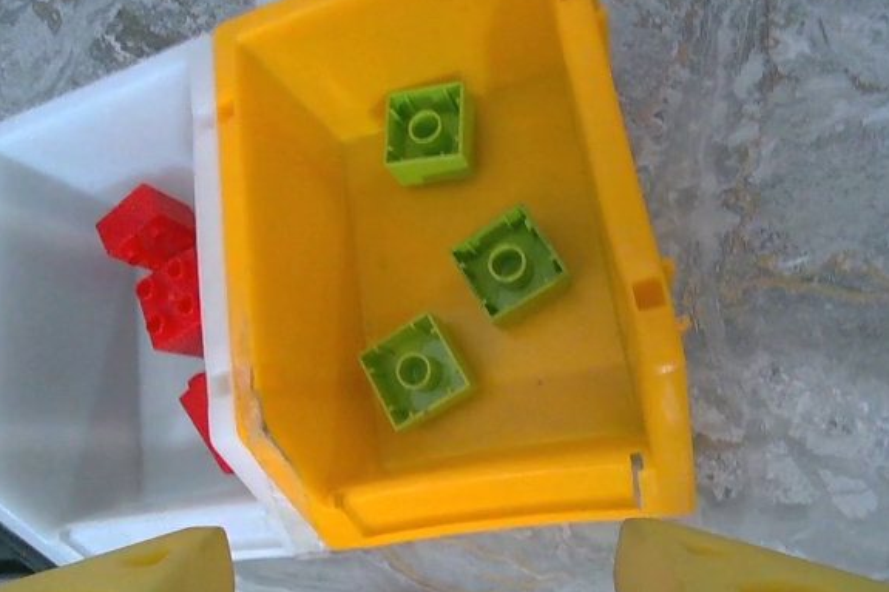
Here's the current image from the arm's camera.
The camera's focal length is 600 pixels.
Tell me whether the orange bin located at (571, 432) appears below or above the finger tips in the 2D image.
The orange bin located at (571, 432) appears above the finger tips in the 2D image.

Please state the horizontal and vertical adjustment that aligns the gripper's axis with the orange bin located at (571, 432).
Shift 54 millimeters to the right and 54 millimeters down.

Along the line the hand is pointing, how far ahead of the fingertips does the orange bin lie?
Looks like 108 millimeters.

